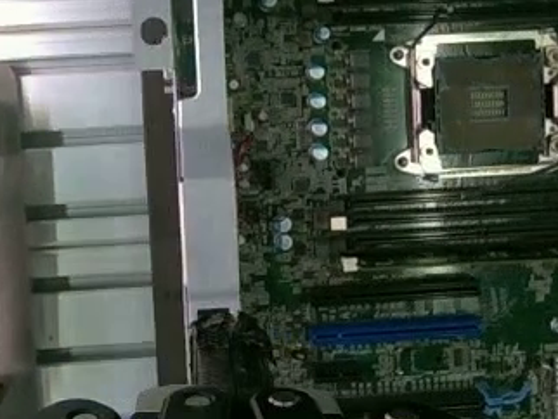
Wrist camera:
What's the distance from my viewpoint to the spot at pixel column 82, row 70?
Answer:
Around 355mm.
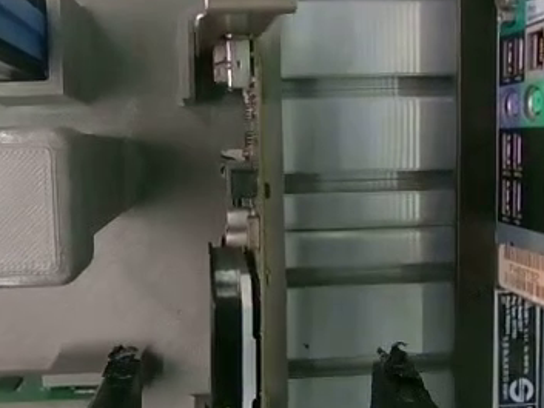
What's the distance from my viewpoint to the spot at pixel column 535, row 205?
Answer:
Around 219mm.
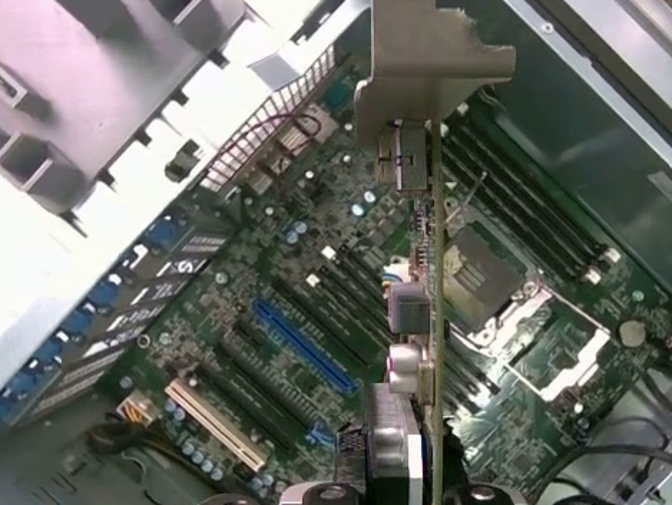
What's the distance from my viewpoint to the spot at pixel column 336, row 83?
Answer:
Around 388mm.
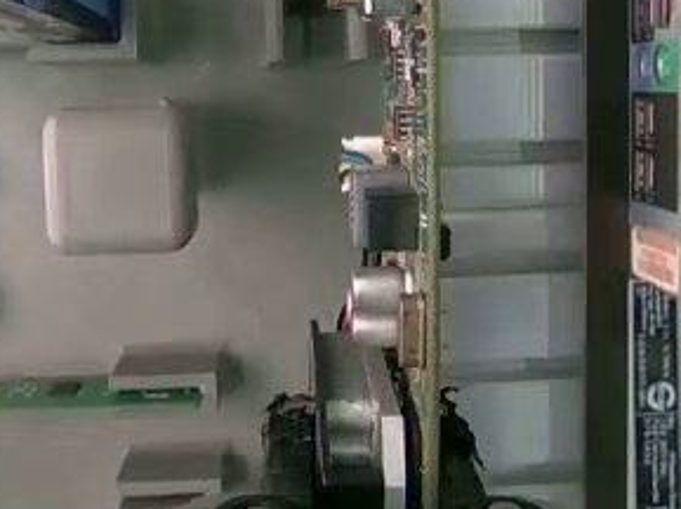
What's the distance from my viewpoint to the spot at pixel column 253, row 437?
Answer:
Around 338mm.
